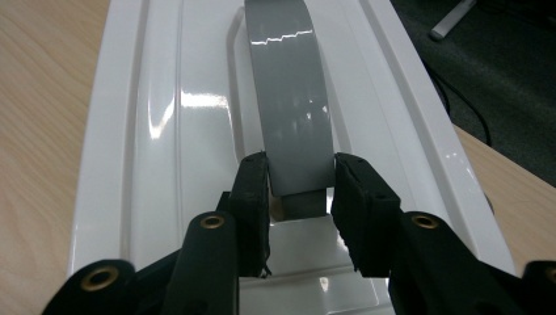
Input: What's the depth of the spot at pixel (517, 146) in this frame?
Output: 46.5 inches
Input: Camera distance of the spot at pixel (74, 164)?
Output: 9.5 inches
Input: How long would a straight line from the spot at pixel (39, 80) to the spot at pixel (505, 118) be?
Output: 61.6 inches
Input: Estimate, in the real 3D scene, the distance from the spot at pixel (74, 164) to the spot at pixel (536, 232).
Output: 17.2 inches
